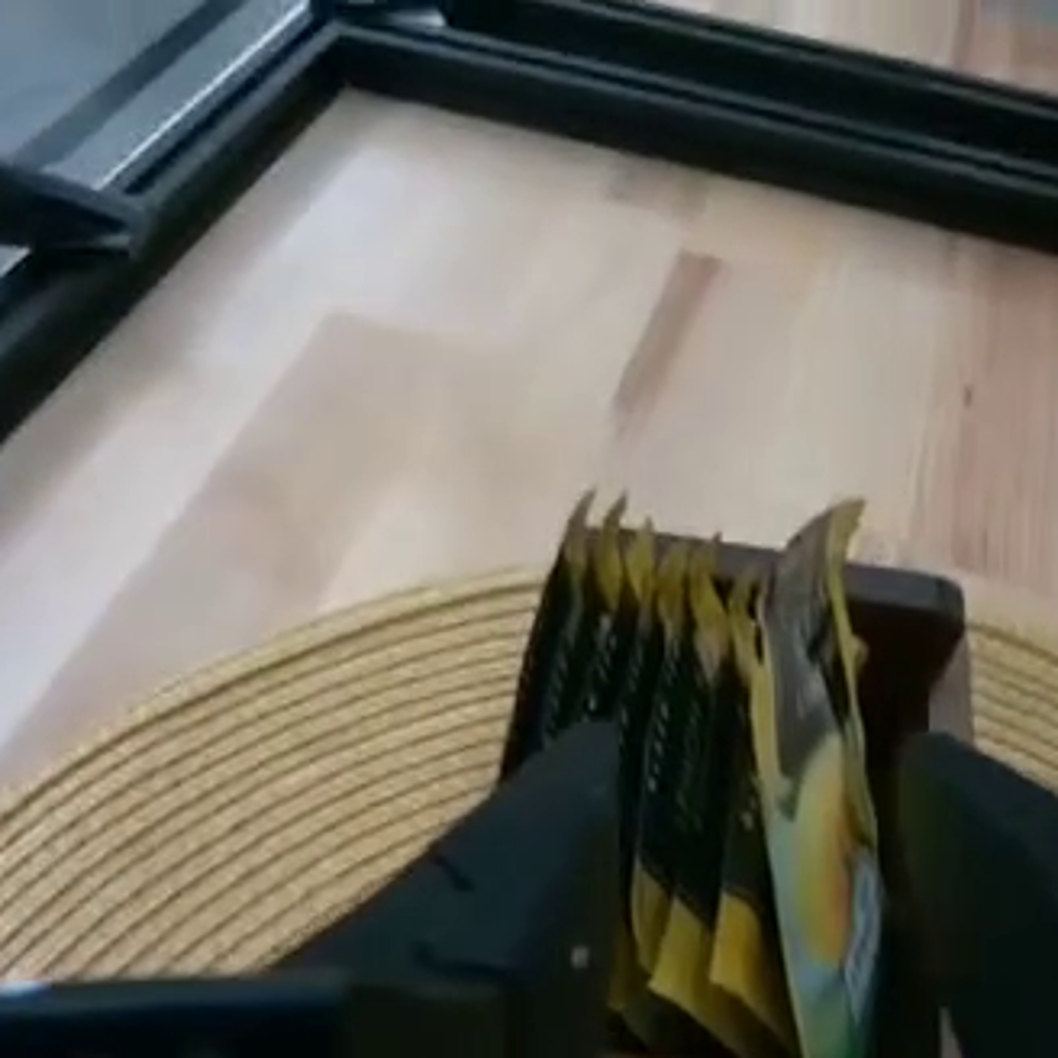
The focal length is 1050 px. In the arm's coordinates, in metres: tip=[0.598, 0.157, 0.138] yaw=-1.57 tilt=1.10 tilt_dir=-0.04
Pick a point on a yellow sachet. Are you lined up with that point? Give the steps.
Yellow sachet: at (808, 775)
Spot straight below the gripper: (745, 890)
Offset right in the image ≈ 0.008 m
Offset up in the image ≈ 0.014 m
Image right, in the arm's axes = (cos(yaw), sin(yaw)) = (cos(-1.57), sin(-1.57)) = (0.001, -1.000)
Image up, in the arm's axes = (-sin(yaw), cos(yaw)) = (1.000, 0.001)
Move = offset right × image right + offset up × image up = 0.008 × (0.001, -1.000) + 0.014 × (1.000, 0.001) = (0.014, -0.008) m
Target = tip + move = (0.598, 0.157) + (0.014, -0.008) = (0.612, 0.149) m
Length of the move = √(0.014² + (-0.008)²) = 0.016 m
Lined up (within 0.02 m)? 0.016 < 0.02, so yes
